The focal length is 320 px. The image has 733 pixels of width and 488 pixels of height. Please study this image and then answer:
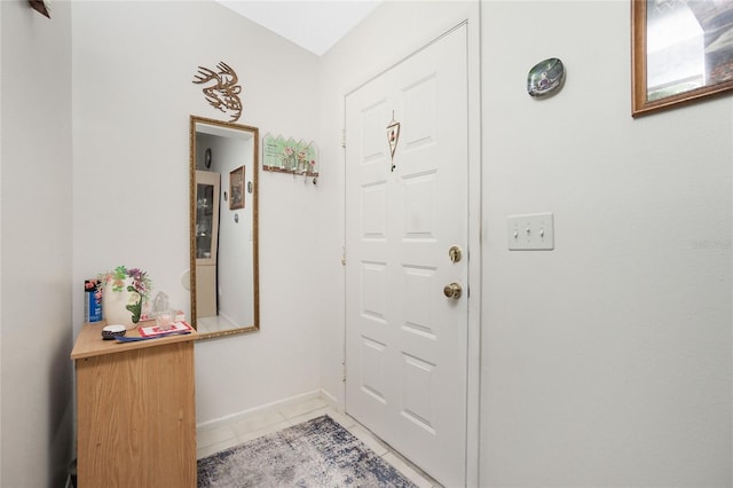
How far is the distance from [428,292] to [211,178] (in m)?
1.44

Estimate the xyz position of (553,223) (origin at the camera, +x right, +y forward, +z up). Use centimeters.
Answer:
(66, 113, 7)

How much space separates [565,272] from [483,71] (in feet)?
2.82

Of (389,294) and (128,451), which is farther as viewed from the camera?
(389,294)

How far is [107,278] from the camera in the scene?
4.74 ft

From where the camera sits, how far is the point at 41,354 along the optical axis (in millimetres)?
1159

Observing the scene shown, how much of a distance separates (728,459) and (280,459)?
1712 mm

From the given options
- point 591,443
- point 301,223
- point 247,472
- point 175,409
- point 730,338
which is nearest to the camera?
point 730,338

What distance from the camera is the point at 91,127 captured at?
158cm

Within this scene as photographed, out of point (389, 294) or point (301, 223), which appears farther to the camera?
point (301, 223)

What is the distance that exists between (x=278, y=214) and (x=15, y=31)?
1378mm

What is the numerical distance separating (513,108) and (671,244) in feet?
2.25

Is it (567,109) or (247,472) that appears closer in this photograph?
(567,109)

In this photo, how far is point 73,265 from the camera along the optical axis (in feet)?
5.08

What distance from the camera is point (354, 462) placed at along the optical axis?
1.66 m

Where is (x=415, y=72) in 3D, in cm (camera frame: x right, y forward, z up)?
(24, 160, 85)

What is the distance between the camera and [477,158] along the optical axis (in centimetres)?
134

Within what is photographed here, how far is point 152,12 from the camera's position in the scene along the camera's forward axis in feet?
5.68

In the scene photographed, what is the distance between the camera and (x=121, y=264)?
1.66 meters

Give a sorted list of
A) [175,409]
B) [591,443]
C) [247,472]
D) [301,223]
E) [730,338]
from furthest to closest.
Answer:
[301,223], [247,472], [175,409], [591,443], [730,338]

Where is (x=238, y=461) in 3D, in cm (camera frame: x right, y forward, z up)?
(-66, 167, -112)

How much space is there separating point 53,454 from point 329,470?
1133mm

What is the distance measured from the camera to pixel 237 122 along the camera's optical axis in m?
2.00
